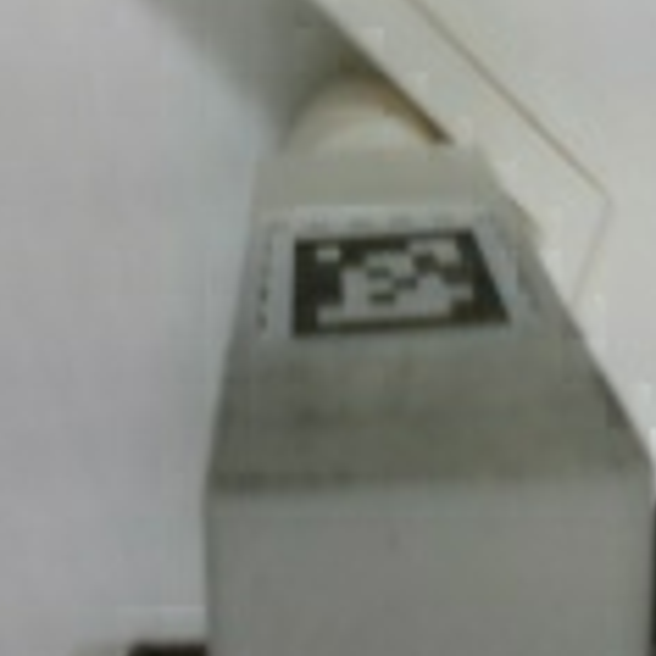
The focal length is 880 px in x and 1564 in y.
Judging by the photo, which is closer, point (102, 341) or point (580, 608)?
point (580, 608)

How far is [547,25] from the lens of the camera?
125mm

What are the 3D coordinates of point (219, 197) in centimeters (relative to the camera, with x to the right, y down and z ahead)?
(-1.9, -1.3, 15.2)

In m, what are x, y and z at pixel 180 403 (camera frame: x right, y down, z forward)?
(-0.026, 0.007, 0.157)

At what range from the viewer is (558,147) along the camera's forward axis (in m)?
0.128

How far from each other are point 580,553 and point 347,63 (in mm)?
95

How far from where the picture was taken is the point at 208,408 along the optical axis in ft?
0.518

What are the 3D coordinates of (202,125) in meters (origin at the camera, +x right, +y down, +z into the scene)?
(-0.021, -0.020, 0.149)

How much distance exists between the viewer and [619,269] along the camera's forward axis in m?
0.131

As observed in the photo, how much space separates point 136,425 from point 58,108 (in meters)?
0.034

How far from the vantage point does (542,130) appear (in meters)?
0.128

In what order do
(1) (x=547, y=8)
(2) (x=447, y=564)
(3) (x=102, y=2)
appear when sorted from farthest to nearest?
(3) (x=102, y=2) → (1) (x=547, y=8) → (2) (x=447, y=564)

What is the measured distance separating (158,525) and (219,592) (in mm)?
103

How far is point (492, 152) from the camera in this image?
0.416ft

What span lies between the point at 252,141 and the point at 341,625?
3.73 inches

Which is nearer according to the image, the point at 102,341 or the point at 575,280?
the point at 575,280

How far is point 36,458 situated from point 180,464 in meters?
0.025

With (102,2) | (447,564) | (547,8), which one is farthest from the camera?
(102,2)

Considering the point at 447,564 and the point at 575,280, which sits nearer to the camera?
the point at 447,564

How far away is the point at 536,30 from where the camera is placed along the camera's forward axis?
12.5 centimetres

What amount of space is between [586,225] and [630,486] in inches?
2.83

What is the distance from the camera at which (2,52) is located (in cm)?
14.6

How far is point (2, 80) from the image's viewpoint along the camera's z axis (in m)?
0.146
